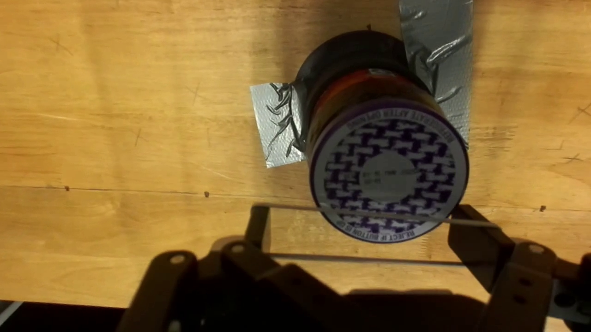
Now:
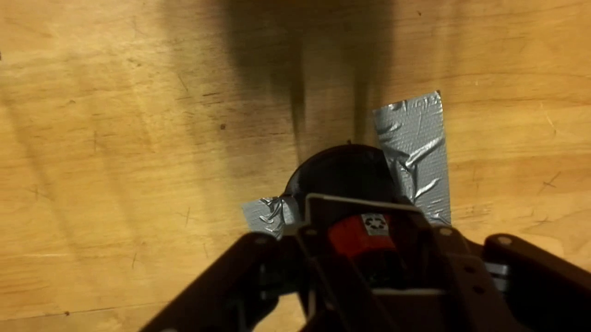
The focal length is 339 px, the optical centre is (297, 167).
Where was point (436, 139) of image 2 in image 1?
[461, 36]
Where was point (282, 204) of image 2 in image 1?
[291, 92]
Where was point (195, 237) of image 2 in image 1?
[201, 120]
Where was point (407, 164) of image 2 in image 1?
[428, 61]
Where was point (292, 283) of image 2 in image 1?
on the gripper
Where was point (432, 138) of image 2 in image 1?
[458, 34]
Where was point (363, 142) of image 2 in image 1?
[384, 30]
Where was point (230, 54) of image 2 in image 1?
out of view
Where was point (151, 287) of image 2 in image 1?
[150, 172]
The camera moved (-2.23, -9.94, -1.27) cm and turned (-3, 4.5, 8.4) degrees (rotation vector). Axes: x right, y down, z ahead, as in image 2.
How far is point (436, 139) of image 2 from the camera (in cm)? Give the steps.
In image 1: (461, 36)
Lens distortion: small
Corrected for the turn = (461, 36) rotated by (3, -4.5, -8.4) degrees = (411, -1)
Shift in y = -1 - 139 = -140 px
Pixels from centre = -1 - 167 = -168 px
Depth = (focal length * move down - pixels from centre * move ahead) / shift = (339 * (-9.94) - (-168) * (-1.27)) / (-140) = (-3369.66 - 213.36) / (-140) = -3583.02 / (-140) = 25.6 cm
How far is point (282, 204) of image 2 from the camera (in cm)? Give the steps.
In image 1: (291, 92)
Lens distortion: small
Corrected for the turn = (291, 92) rotated by (3, -4.5, -8.4) degrees = (252, 76)
Shift in y = 76 - 204 = -128 px
Pixels from centre = 76 - 167 = -91 px
Depth = (focal length * move down - pixels from centre * move ahead) / shift = (339 * (-9.94) - (-91) * (-1.27)) / (-128) = (-3369.66 - 115.57) / (-128) = -3485.23 / (-128) = 27.2 cm
